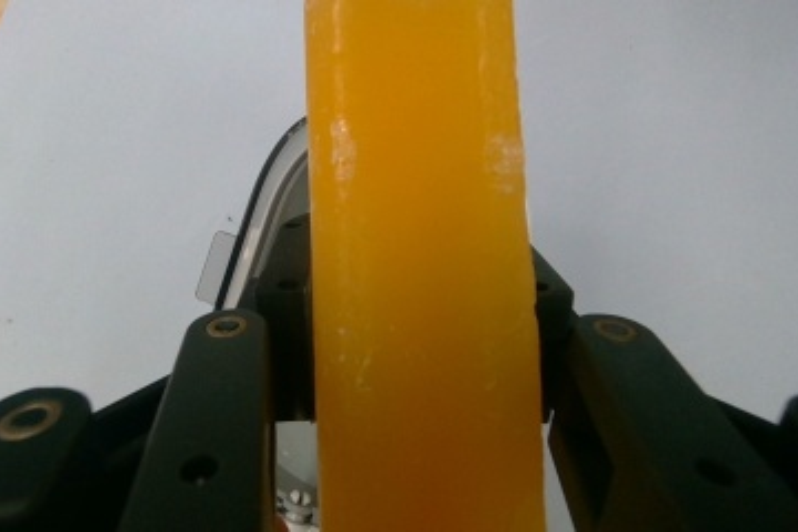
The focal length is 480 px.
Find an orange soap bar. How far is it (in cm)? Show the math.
Location: (428, 375)
Edge pixels: (314, 269), (531, 262)
Size in the image = sqrt((531 - 314)^2 + (269 - 262)^2) = 217 px
True size: about 3.5 cm
Distance = focal length * true size / size in the image = 480 * 3.5 / 217 = 7.7 cm
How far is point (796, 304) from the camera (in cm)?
18.8
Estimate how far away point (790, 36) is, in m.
0.203
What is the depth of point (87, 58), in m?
0.216
